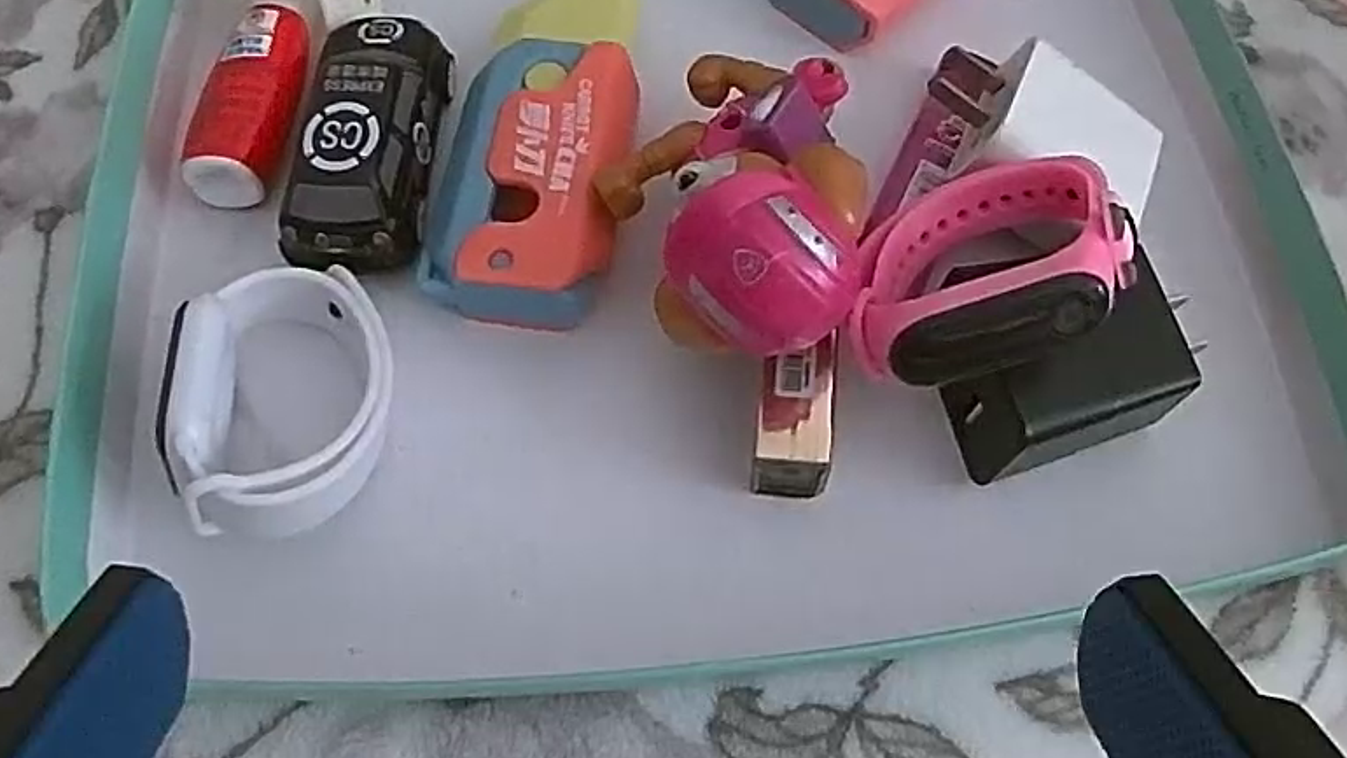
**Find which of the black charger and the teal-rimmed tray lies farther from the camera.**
The teal-rimmed tray.

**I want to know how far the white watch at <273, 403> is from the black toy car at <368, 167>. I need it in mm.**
58 millimeters.

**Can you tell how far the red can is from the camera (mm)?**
252 millimeters.

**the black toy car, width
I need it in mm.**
33 millimeters.

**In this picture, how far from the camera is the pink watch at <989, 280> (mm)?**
198 millimeters.

